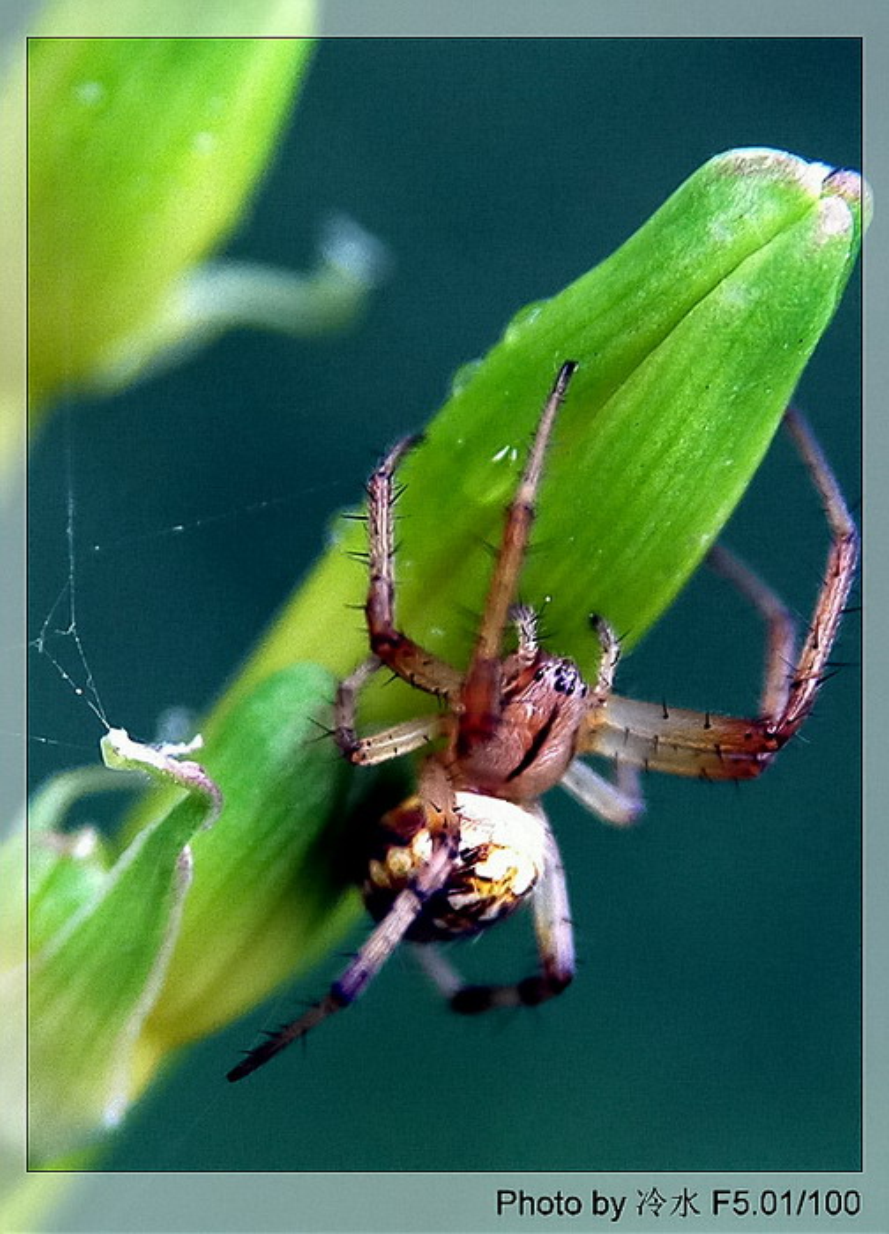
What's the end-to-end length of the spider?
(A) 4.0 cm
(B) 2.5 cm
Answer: B
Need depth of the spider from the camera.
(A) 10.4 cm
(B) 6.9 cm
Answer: B
